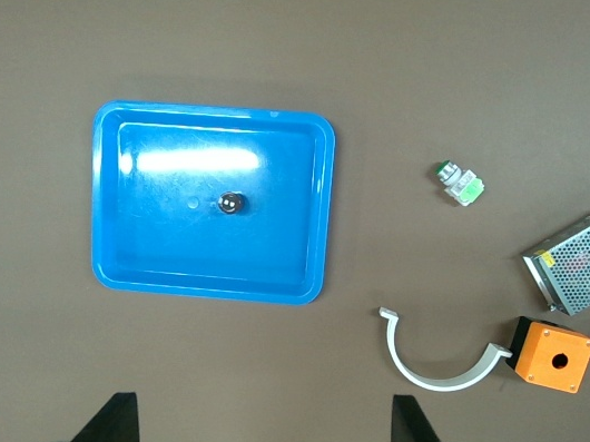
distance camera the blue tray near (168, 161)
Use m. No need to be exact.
approximately 0.62 meters
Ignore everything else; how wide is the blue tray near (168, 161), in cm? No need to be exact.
approximately 33 centimeters
